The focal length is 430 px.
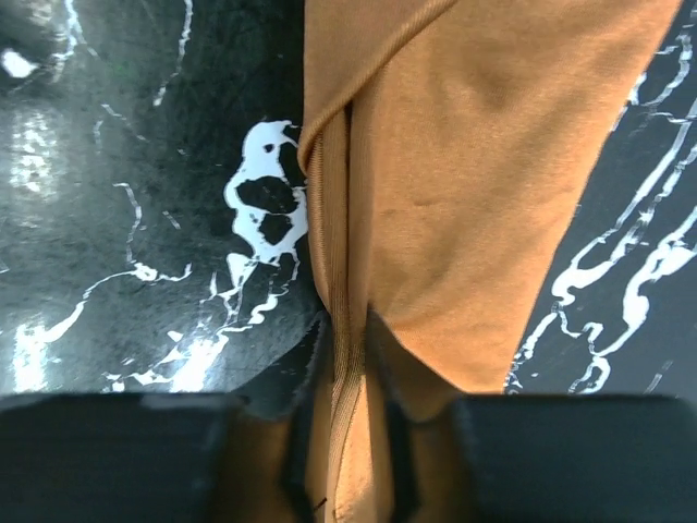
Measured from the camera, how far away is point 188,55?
0.099m

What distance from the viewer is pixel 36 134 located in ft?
0.328

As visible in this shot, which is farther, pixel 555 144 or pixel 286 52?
pixel 555 144

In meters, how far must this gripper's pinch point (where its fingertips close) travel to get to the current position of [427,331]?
0.033

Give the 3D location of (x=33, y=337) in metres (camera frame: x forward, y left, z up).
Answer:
(0.127, 0.097, -0.021)

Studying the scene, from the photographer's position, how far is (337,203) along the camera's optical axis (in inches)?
4.70

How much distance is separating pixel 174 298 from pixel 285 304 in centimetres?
3.5

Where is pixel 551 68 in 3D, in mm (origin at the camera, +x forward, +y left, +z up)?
(119, -56, 56)

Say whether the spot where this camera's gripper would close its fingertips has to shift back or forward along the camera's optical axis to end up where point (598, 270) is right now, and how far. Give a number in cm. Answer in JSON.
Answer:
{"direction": "forward", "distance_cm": 2.4}

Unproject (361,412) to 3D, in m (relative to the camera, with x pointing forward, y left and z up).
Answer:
(0.165, -0.003, -0.057)

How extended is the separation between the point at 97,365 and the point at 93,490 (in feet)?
0.421

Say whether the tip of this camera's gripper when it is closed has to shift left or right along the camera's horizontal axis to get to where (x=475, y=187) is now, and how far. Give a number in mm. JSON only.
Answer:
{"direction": "right", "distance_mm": 40}

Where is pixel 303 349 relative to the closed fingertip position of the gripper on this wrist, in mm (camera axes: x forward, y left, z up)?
(-43, 11, -1)

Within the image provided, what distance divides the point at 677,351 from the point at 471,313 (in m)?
0.142

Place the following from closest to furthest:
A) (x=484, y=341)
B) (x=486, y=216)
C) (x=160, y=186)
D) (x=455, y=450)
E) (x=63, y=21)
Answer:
(x=455, y=450), (x=63, y=21), (x=160, y=186), (x=486, y=216), (x=484, y=341)

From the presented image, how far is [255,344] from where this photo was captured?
15.0cm

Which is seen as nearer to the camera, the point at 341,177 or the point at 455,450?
the point at 455,450

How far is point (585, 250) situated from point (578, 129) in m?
0.054

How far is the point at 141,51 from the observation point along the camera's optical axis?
9.6 centimetres

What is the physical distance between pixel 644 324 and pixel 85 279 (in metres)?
0.231

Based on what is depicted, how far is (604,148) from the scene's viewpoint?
0.142m

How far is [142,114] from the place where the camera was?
10.3 cm

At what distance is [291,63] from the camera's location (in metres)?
0.105

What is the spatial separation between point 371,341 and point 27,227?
0.312 ft

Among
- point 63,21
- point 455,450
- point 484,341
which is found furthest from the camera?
point 484,341

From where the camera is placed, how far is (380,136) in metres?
0.117

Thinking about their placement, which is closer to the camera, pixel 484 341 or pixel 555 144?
pixel 555 144
